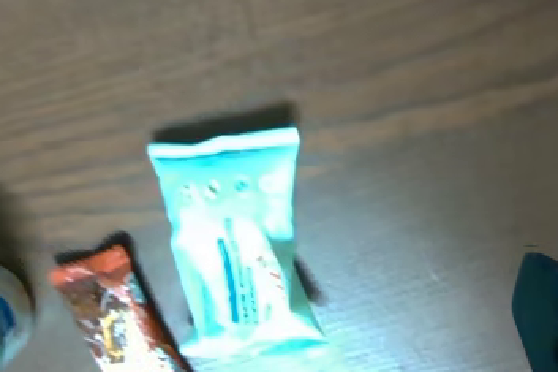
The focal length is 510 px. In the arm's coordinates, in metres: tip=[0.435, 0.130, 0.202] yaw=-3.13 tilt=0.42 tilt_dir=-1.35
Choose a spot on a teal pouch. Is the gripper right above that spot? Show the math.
Teal pouch: at (226, 176)
Going straight down, the gripper lands at: (275, 182)
Error right in the picture ≈ -0.027 m
Error up in the picture ≈ 0.002 m
Picture right, in the arm's axes = (cos(yaw), sin(yaw)) = (cos(-3.13), sin(-3.13)) = (-1.000, -0.012)
Picture up, in the arm's axes = (-sin(yaw), cos(yaw)) = (0.012, -1.000)
Move = error right × picture right + error up × picture up = -0.027 × (-1.000, -0.012) + 0.002 × (0.012, -1.000) = (0.027, -0.002) m
Goal = tip + move = (0.435, 0.130) + (0.027, -0.002) = (0.462, 0.128) m
Length of the move = √(0.027² + (-0.002)²) = 0.027 m
Lined up (within 0.02 m)? 0.027 ≥ 0.02, so no
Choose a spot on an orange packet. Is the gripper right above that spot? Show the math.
Orange packet: at (143, 364)
Going straight down, the gripper lands at: (275, 182)
Error right in the picture ≈ -0.077 m
Error up in the picture ≈ -0.110 m
Picture right, in the arm's axes = (cos(yaw), sin(yaw)) = (cos(-3.13), sin(-3.13)) = (-1.000, -0.012)
Picture up, in the arm's axes = (-sin(yaw), cos(yaw)) = (0.012, -1.000)
Move = error right × picture right + error up × picture up = -0.077 × (-1.000, -0.012) + (-0.110) × (0.012, -1.000) = (0.076, 0.111) m
Goal = tip + move = (0.435, 0.130) + (0.076, 0.111) = (0.511, 0.241) m
Length of the move = √(0.076² + 0.111²) = 0.135 m
Lined up (within 0.02 m)? 0.135 ≥ 0.02, so no
